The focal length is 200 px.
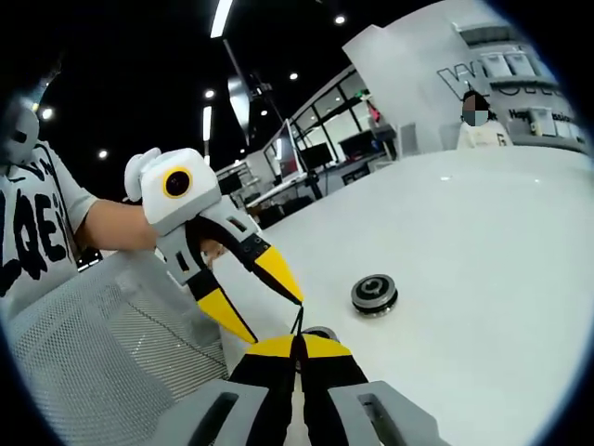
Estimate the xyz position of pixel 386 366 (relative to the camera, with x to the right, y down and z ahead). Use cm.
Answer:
(6.2, 9.2, 10.7)

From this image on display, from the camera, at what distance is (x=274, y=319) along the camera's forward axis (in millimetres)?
210

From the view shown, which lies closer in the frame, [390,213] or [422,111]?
[390,213]

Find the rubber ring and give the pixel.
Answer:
[299,321]

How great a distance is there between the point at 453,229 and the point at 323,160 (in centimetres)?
259.6

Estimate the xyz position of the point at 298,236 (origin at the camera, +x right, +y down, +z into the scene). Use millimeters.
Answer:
(-2, 0, 439)

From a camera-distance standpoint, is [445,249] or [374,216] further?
[374,216]

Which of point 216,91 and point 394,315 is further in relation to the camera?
point 216,91

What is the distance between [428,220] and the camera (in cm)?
25.5

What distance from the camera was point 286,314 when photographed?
0.21 meters

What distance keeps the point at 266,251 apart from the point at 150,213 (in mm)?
102

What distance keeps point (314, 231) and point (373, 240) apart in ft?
0.54

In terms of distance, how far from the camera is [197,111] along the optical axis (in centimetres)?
216.9

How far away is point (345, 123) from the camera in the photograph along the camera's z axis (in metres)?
3.14

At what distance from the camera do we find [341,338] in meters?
0.15

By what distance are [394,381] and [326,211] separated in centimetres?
47.5

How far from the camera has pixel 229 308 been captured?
124 millimetres

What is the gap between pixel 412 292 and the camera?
159mm
